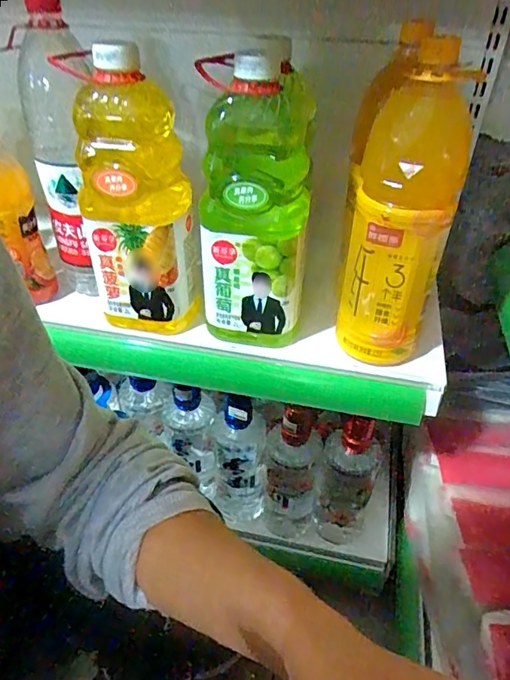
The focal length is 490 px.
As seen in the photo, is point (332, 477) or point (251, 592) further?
point (332, 477)

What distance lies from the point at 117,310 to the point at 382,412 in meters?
0.318

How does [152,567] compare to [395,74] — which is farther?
[395,74]

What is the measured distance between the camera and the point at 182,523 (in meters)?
0.295

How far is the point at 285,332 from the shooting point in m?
0.543

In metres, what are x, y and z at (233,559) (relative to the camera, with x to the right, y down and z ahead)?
(-0.012, 0.125, 0.272)

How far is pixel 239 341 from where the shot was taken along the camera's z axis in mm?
561

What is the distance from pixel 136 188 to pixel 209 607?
0.367 m

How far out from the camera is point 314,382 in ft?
1.772

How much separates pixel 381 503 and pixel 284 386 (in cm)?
32.5

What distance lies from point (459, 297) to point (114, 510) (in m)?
0.567

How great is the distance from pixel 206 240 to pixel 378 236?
0.167m

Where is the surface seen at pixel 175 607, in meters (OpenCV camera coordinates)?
(-0.049, 0.164, 0.294)

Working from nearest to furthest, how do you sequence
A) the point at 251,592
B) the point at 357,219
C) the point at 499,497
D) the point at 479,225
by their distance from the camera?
the point at 251,592, the point at 357,219, the point at 499,497, the point at 479,225

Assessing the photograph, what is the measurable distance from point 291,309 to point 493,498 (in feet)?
1.179

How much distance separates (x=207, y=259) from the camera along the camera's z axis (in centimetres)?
50.1

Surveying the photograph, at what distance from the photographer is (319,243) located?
62.8 cm

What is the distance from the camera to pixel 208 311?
54.6 cm

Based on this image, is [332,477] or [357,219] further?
[332,477]

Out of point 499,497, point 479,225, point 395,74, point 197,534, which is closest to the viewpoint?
point 197,534

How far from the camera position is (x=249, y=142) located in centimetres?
43.2

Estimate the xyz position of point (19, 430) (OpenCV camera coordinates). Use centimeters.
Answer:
(-13.7, 5.3, 28.1)

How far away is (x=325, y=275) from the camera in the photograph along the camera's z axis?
2.132 feet
